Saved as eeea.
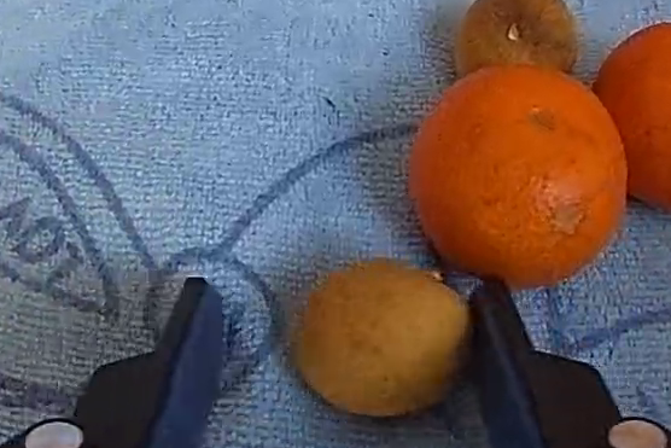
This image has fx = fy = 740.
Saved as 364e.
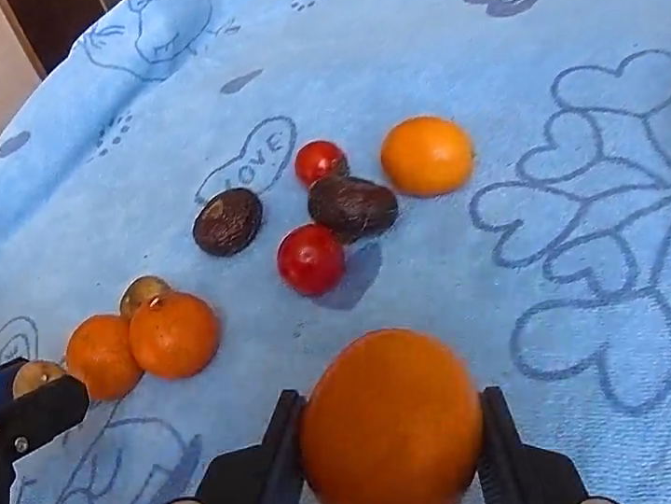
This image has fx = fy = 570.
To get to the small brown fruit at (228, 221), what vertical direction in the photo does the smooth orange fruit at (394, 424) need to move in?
Up.
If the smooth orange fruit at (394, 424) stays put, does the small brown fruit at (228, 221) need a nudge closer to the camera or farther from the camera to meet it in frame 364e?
Closer.
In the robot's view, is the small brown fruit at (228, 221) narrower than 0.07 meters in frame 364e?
Yes.
